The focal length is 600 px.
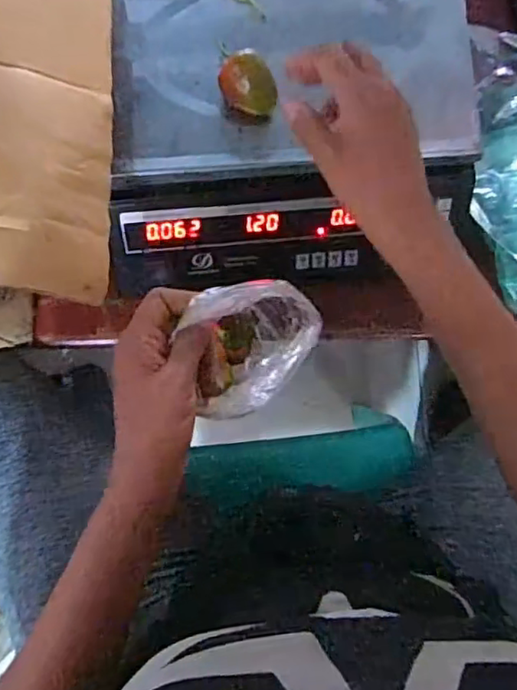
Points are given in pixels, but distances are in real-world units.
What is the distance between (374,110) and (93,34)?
0.240m

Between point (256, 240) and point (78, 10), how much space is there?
0.786ft

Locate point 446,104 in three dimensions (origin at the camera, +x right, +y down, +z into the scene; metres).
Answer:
(0.166, -0.213, 0.533)

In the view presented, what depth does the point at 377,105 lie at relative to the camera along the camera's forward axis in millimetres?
376

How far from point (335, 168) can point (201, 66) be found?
0.721ft

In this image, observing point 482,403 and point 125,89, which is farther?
point 125,89

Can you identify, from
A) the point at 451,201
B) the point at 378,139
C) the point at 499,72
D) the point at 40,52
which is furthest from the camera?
the point at 499,72

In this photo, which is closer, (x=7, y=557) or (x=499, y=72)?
(x=7, y=557)

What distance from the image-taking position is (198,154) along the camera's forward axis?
1.760 feet

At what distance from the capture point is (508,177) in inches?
23.50

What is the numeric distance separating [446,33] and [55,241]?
0.382 metres

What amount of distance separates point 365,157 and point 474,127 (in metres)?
0.209

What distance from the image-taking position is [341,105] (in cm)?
37.7

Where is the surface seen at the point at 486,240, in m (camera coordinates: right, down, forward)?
(0.222, -0.102, 0.591)

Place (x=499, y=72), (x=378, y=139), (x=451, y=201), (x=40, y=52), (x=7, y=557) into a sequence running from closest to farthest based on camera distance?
(x=378, y=139) → (x=40, y=52) → (x=7, y=557) → (x=451, y=201) → (x=499, y=72)

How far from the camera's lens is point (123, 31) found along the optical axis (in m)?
0.516

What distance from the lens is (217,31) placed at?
1.735ft

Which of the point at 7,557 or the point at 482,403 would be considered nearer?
the point at 482,403

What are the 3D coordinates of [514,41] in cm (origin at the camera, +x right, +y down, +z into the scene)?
(27.4, -32.6, 64.7)

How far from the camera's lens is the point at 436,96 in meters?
0.534

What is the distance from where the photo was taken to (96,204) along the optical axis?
442 mm

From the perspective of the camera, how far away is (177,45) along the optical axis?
52.5 cm

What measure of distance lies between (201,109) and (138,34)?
8.5 cm
